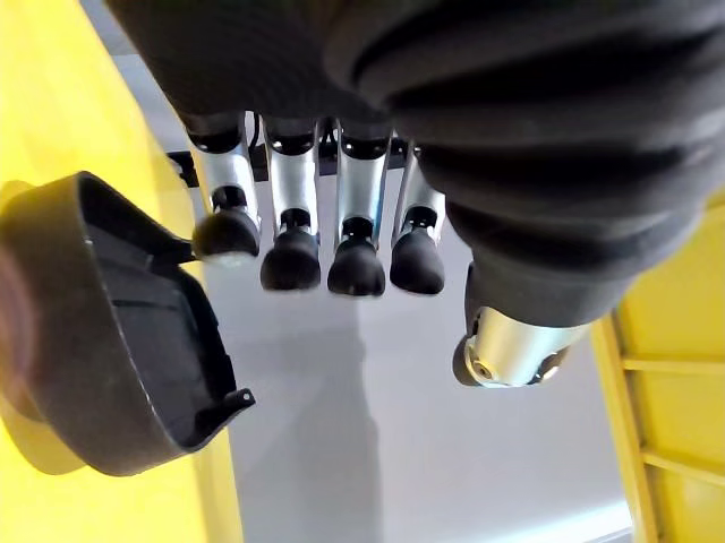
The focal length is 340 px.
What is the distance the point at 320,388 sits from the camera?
0.809 meters

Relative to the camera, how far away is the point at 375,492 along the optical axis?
2.681 feet

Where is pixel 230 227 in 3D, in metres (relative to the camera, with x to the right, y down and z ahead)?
(-0.051, -0.020, 0.125)

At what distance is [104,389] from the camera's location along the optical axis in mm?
125

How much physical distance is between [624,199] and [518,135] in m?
0.018

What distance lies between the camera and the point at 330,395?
81.4 centimetres

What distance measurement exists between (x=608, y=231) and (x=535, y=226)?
1.1cm

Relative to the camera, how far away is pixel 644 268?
0.203ft

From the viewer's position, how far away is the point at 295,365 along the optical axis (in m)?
0.797

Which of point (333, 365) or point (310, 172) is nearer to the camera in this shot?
point (310, 172)

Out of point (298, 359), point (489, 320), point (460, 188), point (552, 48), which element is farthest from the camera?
point (298, 359)

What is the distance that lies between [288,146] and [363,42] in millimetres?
81

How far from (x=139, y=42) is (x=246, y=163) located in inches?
2.65

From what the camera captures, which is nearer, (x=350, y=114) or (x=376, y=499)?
(x=350, y=114)

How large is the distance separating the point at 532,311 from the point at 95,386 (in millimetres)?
148

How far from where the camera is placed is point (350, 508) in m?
0.796

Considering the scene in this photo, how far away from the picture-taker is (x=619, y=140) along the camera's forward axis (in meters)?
0.047

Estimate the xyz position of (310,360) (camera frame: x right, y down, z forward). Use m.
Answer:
(-0.141, 0.182, 0.810)

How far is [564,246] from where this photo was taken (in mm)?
63

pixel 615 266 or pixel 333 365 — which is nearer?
pixel 615 266

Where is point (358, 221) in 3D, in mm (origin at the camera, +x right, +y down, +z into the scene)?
(-5, -27, 151)

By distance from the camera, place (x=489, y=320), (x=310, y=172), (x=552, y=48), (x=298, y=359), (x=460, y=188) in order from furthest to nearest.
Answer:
(x=298, y=359), (x=310, y=172), (x=489, y=320), (x=460, y=188), (x=552, y=48)
